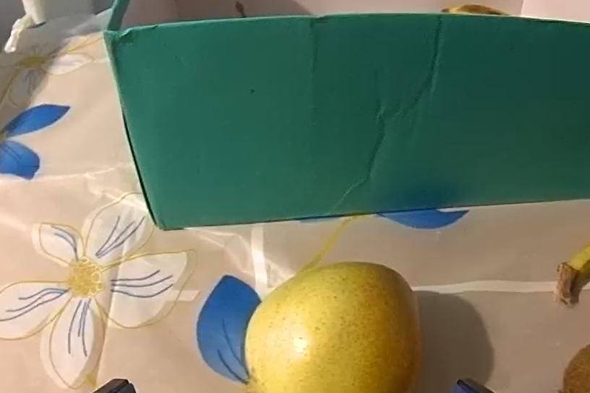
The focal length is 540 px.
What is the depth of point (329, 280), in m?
0.179
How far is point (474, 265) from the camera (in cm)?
24.4
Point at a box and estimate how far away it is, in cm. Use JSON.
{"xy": [295, 73], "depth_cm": 19.8}
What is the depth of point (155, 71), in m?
0.194
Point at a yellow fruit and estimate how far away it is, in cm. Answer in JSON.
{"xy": [335, 339], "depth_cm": 16.4}
